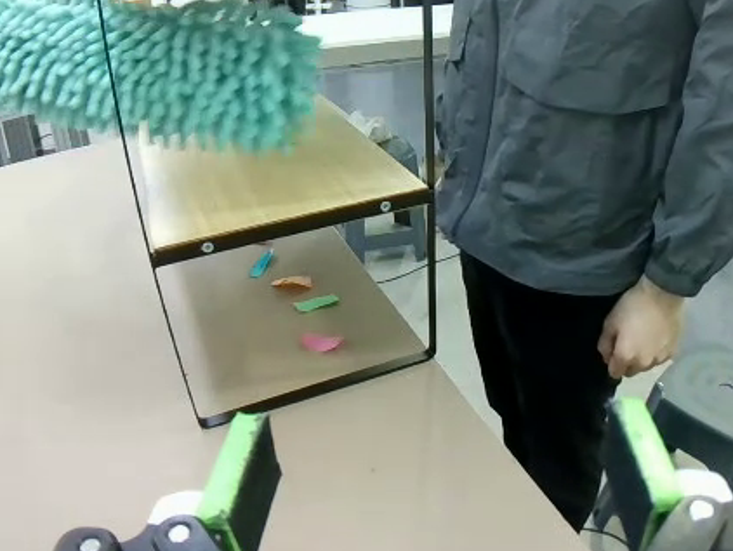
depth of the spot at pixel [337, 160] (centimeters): 50.8
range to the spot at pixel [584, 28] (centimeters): 50.1
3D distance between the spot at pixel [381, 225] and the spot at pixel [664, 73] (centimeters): 208.5
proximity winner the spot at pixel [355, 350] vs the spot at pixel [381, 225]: spot at pixel [355, 350]
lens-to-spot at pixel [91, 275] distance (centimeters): 68.7
